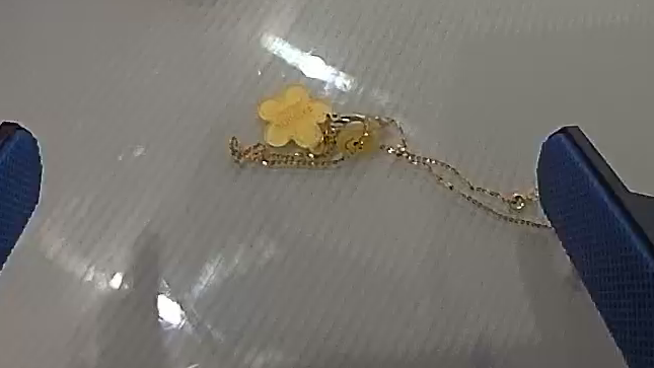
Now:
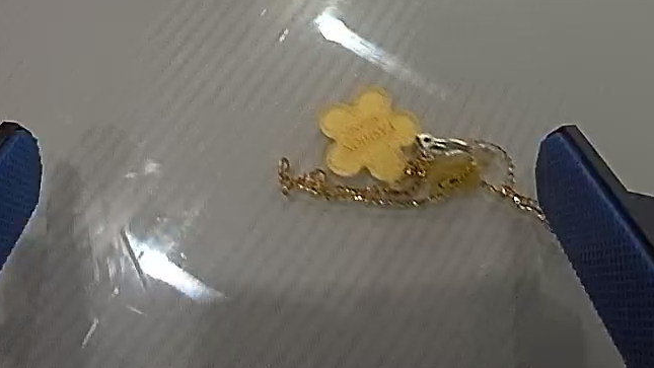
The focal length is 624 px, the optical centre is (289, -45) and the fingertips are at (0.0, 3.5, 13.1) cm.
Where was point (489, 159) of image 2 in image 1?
[382, 127]
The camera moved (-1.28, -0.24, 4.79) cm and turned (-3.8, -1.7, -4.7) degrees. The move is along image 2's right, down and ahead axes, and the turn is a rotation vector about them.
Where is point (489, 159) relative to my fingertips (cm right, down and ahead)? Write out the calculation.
In image 1: (382, 127)
Lens distortion: too large to triangulate
Estimated depth ≈ 11.9 cm
Right of the camera ≈ 4.1 cm
Down from the camera ≈ 4.2 cm
From the fingertips = (right, down, depth) - fingertips = (4.1, 4.2, 11.9) - (0.0, 3.5, 13.1) = (4.1, 0.7, -1.2) cm
Between the fingers? maybe
